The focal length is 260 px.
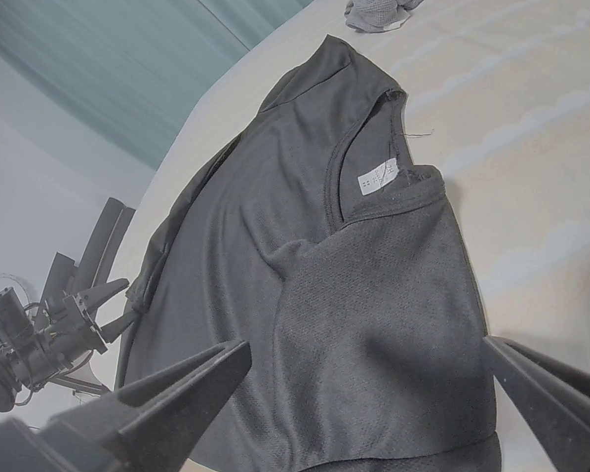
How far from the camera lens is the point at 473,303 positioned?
0.319 feet

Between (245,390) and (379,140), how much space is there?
0.714 ft

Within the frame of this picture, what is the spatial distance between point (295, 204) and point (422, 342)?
0.153m

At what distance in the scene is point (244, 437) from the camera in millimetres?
161

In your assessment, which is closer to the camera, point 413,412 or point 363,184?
point 413,412

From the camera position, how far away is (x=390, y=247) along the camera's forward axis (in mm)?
128

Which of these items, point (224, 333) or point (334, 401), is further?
point (224, 333)

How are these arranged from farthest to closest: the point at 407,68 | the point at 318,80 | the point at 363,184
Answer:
the point at 318,80 → the point at 407,68 → the point at 363,184

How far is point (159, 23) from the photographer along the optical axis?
1259mm

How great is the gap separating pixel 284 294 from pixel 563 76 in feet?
0.787

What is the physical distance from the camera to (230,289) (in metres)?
0.241

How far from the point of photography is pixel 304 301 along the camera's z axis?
6.06 inches

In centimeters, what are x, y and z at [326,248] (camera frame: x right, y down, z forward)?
(1.7, 0.7, 14.3)

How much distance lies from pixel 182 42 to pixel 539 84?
6.327ft

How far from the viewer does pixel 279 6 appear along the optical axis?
1148 mm

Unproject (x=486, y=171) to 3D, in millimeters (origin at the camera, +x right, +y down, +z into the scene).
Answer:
(107, -36, 115)

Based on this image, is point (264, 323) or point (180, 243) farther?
point (180, 243)

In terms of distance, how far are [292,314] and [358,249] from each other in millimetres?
60

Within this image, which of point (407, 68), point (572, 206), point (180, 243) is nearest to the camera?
point (572, 206)

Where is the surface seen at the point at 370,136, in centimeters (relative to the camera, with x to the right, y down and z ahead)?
(6.1, -8.3, 19.7)

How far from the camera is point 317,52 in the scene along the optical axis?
32.7 cm

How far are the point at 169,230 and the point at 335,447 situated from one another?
411 mm

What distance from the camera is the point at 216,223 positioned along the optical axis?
0.326 metres
